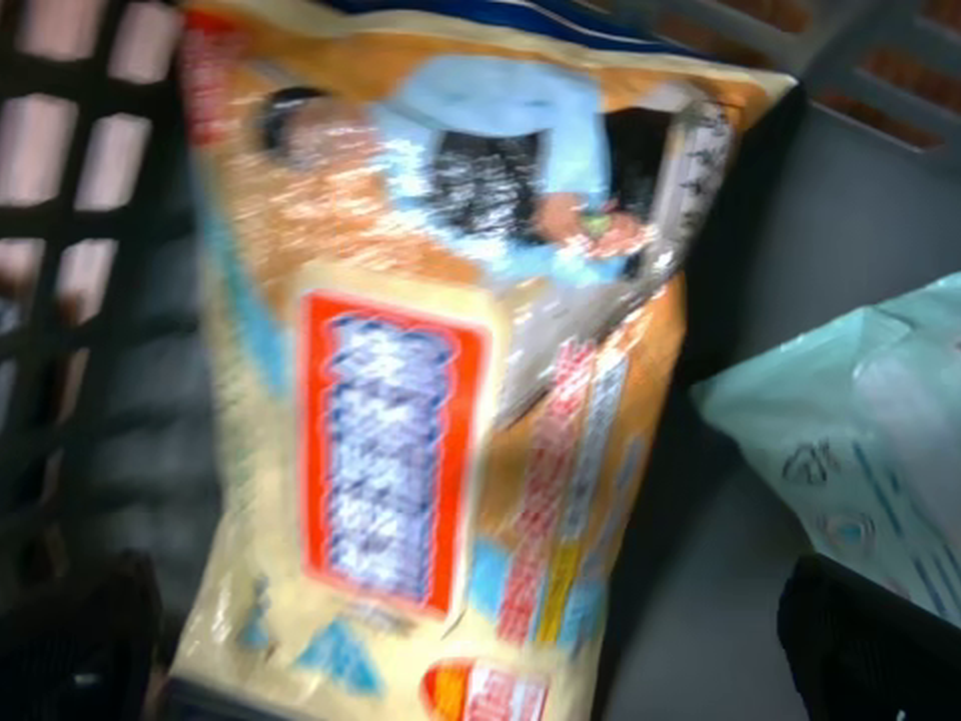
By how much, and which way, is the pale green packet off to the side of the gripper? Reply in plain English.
The left-right offset of the pale green packet with respect to the end effector is 3.9 inches right.
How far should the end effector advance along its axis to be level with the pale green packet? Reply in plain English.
The forward distance from the fingertips along the gripper's pointing direction to the pale green packet is 2.1 inches.
